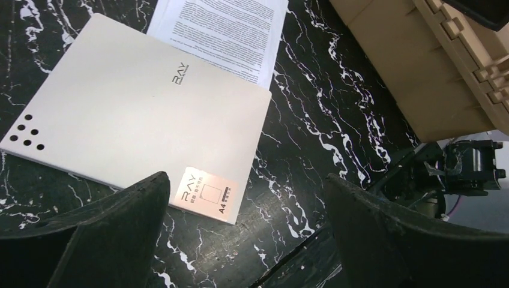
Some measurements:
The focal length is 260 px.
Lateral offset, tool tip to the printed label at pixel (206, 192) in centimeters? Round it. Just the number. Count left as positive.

+6

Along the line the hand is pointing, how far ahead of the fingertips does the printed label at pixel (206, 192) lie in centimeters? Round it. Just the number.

11

